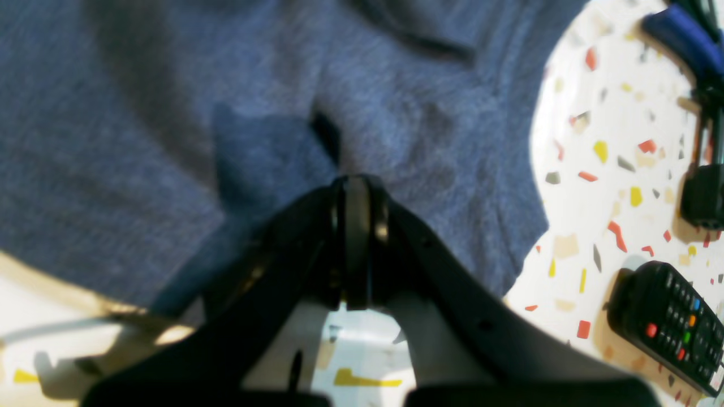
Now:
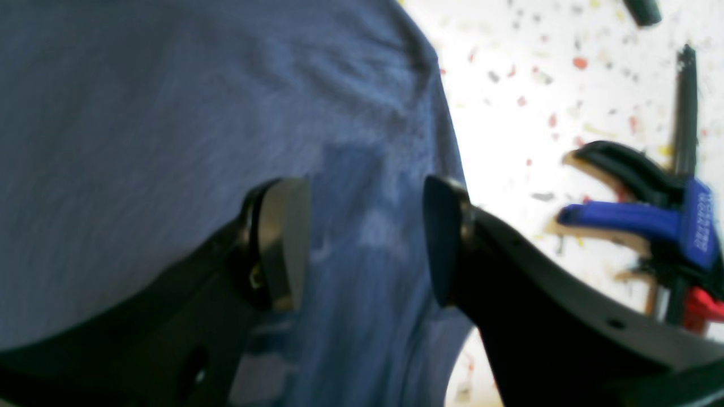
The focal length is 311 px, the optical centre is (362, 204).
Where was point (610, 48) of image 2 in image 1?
out of view
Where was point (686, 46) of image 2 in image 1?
out of view
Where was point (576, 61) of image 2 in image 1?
out of view
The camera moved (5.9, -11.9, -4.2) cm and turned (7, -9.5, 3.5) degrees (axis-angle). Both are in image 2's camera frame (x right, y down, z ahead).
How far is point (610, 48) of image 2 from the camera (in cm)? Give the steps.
In image 1: out of view, so can't triangulate
Depth by eye ≈ 25.1 cm
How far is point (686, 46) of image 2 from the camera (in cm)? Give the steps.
In image 1: out of view, so can't triangulate
Depth by eye ≈ 26.9 cm
